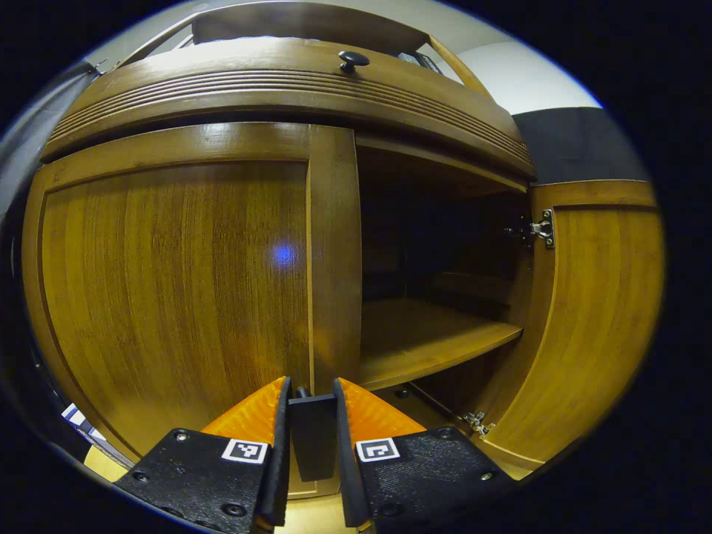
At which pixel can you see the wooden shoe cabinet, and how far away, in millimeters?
(282, 96), 112 millimeters

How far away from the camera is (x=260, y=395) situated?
0.345 ft

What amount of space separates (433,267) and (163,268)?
17.30 inches

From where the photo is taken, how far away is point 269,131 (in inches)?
4.54

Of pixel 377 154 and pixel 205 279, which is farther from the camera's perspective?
pixel 377 154

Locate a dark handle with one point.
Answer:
(313, 434)

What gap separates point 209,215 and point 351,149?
10.1cm

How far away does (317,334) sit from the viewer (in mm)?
145

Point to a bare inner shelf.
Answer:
[423, 337]

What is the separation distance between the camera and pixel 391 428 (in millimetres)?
80

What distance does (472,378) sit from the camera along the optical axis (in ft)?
1.151

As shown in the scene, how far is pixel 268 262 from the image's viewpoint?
0.130 meters

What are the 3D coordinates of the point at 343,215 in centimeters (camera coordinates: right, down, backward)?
(-0.7, -3.6, -14.4)

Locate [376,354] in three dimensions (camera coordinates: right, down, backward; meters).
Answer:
(0.024, 0.100, -0.228)

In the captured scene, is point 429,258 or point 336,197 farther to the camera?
point 429,258

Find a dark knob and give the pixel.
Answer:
(353, 59)

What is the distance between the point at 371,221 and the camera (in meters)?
0.485

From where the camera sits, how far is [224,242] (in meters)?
0.117

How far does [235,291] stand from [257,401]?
7.3 cm

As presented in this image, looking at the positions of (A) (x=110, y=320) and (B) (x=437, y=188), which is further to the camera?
(B) (x=437, y=188)

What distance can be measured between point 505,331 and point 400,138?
11.48 inches
